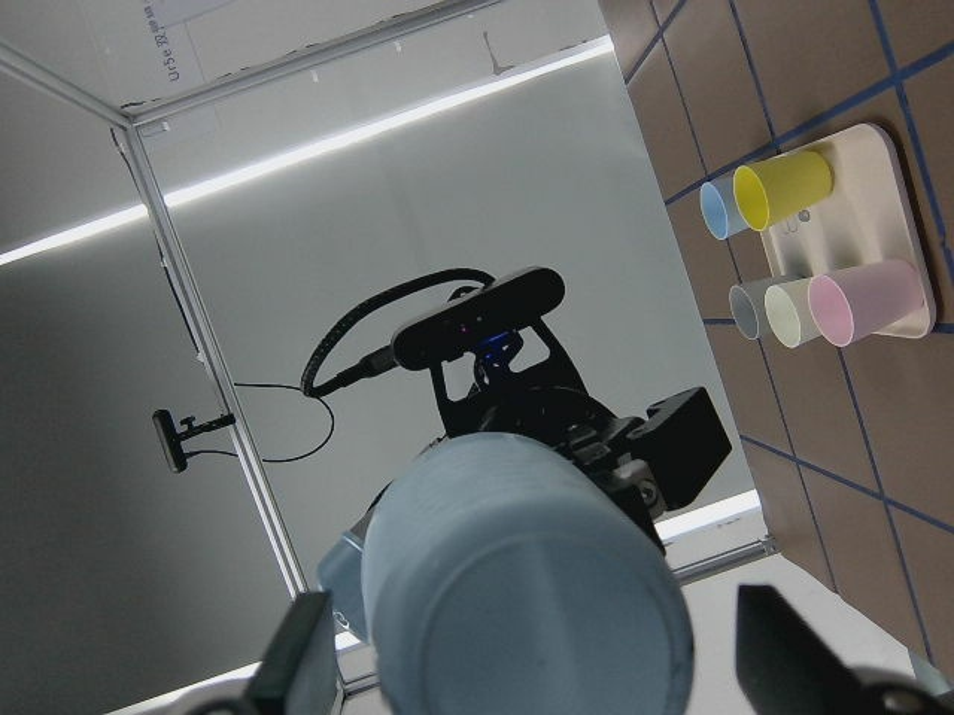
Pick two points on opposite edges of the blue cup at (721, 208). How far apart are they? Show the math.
Actual span ≈ 7.4 cm
Endpoints: (713, 180), (729, 236)
Span in pixels = √((729 − 713)² + (236 − 180)²) = 58 px
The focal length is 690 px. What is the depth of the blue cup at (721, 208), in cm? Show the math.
Distance = focal length × actual span ÷ span in pixels = 690 × 7.4 ÷ 58 = 88.0 cm
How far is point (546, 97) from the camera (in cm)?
207.8
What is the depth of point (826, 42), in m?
0.687
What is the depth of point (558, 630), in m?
0.163
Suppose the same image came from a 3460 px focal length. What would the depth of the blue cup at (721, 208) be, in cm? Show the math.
Distance = focal length × actual span ÷ span in pixels = 3460 × 7.4 ÷ 58 = 441.4 cm
